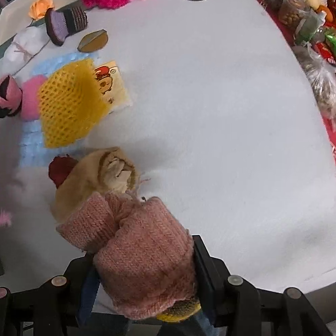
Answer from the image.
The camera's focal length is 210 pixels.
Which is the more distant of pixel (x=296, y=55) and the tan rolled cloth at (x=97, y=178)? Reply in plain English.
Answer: Pixel (x=296, y=55) is further.
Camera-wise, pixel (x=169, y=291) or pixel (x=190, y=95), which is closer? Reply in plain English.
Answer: Looks like pixel (x=169, y=291).
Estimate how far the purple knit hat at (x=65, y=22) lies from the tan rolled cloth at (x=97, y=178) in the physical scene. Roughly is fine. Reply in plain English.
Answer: Best guess: 28 cm.
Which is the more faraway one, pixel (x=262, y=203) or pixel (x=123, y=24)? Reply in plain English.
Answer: Pixel (x=123, y=24) is deeper.
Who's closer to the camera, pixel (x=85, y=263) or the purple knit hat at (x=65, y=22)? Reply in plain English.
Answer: Pixel (x=85, y=263) is in front.
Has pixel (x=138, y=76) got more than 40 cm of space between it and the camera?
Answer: No.
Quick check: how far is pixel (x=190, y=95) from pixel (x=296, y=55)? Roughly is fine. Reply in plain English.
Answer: They're about 20 cm apart.
